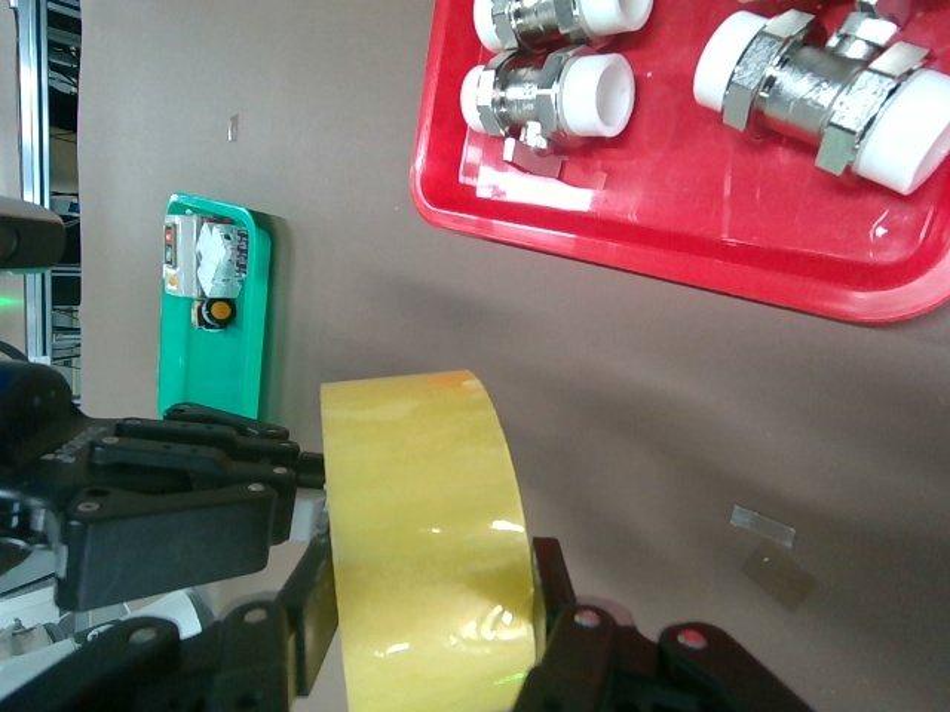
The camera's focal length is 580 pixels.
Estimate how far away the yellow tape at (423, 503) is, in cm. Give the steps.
True size ≈ 4.6 cm
Opposite edges: (333, 555), (528, 537)
Size in the image = √((528 - 333)² + (555 - 537)²) = 196 px
Depth = focal length × true size / size in the image = 580 × 4.6 / 196 = 13.6 cm
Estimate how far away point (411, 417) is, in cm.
15.9
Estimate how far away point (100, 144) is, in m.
1.04
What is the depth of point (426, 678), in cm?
13.4
